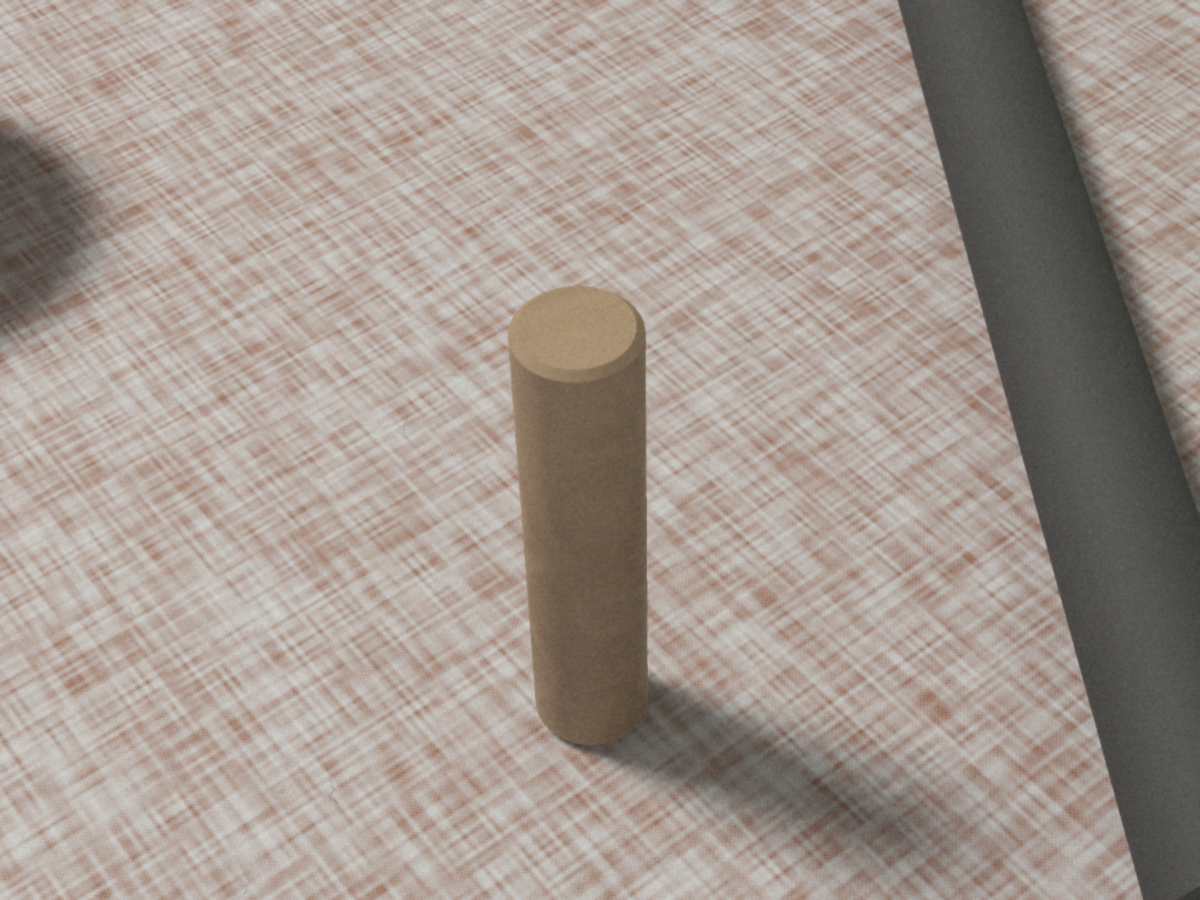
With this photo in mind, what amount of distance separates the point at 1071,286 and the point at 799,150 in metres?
0.09

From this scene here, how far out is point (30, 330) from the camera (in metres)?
0.39

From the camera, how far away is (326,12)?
0.46 m

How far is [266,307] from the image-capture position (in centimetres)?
39.2

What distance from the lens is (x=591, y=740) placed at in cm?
32.0

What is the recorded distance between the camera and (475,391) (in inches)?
14.80

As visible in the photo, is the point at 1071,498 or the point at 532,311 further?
the point at 1071,498

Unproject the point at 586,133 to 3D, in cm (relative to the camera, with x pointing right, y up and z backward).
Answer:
(-0.3, 6.7, -42.7)

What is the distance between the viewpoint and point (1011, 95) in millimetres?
392

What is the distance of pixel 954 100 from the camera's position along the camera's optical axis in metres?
0.40

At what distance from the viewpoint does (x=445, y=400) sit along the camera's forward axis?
1.228 ft

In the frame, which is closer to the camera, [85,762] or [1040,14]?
[85,762]

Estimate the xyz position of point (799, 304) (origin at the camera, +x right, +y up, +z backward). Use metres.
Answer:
(0.039, 0.028, -0.390)

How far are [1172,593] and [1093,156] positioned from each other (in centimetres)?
13.9

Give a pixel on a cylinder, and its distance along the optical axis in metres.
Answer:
[583,507], 0.278 metres

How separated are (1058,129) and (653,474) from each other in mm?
107

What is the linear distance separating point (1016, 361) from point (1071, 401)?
17 mm

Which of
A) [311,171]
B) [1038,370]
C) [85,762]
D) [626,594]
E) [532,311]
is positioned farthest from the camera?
[311,171]
